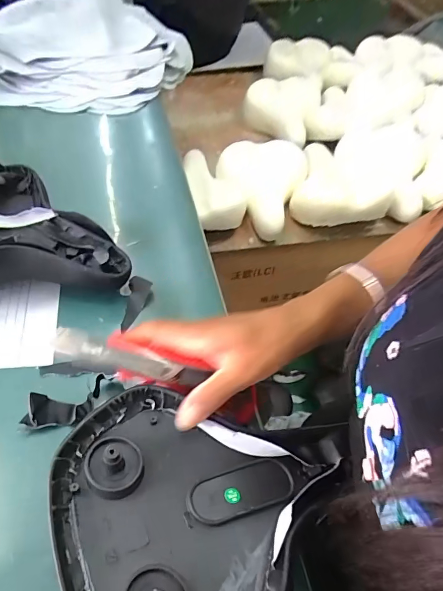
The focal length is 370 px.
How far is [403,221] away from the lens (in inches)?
36.42

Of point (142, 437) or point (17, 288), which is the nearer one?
point (142, 437)

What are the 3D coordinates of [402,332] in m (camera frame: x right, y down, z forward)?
(0.086, 0.022, 0.203)

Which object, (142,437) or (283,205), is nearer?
(142,437)

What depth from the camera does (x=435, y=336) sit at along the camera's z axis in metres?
0.188

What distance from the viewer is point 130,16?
0.873 metres

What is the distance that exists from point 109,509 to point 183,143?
1042 millimetres

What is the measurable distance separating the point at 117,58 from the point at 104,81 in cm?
5.9

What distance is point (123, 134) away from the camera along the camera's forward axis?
0.664 m

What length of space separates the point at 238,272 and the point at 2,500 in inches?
38.24

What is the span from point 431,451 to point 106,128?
0.723 meters

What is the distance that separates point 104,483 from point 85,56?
2.614 feet

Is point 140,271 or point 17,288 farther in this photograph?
point 140,271

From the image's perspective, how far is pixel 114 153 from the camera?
61.2cm

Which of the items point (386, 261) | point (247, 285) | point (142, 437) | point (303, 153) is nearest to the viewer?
point (142, 437)

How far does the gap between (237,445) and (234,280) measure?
0.926 meters

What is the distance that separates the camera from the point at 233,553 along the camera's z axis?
211 mm

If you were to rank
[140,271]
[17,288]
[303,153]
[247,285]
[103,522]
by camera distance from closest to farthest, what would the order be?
[103,522]
[17,288]
[140,271]
[303,153]
[247,285]

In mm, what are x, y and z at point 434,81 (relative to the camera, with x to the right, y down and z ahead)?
(573, -569, 1347)

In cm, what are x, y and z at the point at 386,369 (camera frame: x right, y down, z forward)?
(8.1, 4.1, 20.4)

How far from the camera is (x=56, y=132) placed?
0.720 meters

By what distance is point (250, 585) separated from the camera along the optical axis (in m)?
0.196

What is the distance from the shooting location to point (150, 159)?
24.44 inches
